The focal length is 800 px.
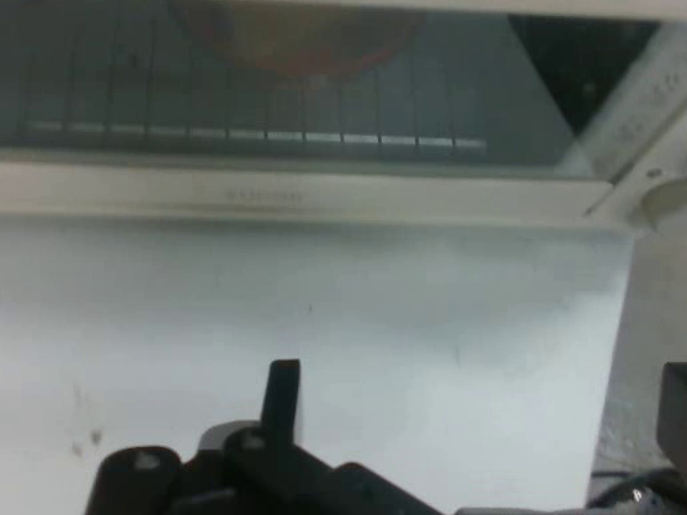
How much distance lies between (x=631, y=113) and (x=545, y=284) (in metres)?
0.15

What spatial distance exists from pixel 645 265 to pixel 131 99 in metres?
0.94

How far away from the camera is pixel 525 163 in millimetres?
451

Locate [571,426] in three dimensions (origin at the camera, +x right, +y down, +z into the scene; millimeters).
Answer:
(136, 101, 486)

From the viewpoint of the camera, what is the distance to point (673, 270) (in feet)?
4.01

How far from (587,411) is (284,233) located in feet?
0.71

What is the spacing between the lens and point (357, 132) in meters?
0.52

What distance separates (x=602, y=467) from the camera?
42.10 inches

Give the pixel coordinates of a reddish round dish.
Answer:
(294,36)

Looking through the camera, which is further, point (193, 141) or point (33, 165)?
point (193, 141)

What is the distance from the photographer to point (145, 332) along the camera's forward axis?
477 mm

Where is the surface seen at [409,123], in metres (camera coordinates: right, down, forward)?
(0.042, -0.086, 0.512)

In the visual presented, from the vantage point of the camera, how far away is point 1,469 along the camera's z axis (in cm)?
43.9

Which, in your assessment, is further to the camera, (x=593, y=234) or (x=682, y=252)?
(x=682, y=252)

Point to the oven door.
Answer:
(248, 93)

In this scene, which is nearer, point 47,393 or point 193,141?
point 47,393

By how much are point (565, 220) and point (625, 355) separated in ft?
2.35

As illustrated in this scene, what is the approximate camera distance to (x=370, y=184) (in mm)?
453

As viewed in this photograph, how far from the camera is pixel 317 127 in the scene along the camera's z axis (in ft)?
1.69
